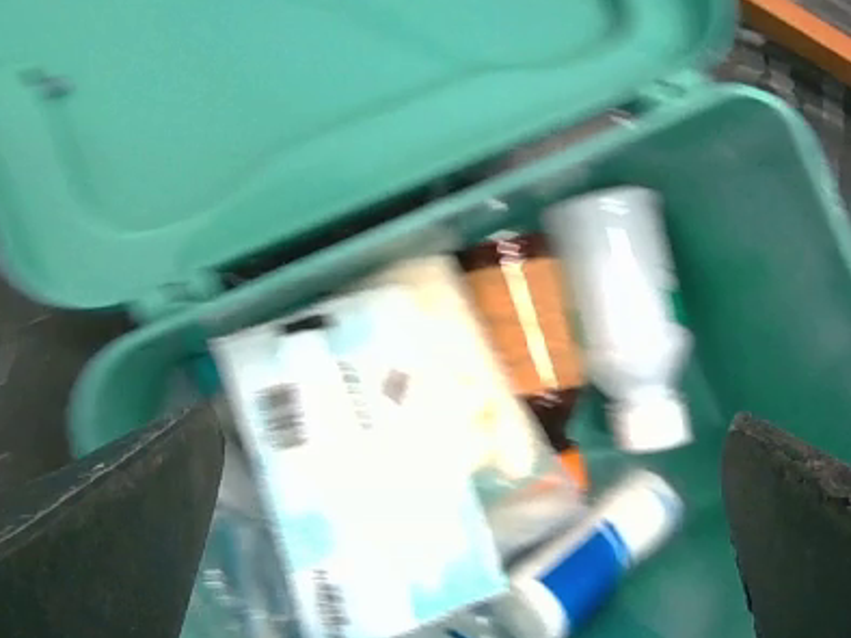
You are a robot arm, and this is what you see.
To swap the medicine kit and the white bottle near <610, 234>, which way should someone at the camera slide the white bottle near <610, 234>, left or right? left
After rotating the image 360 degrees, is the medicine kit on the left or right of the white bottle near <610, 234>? left
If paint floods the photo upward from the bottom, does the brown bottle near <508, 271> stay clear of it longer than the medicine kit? no
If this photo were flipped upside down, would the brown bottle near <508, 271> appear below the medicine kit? no
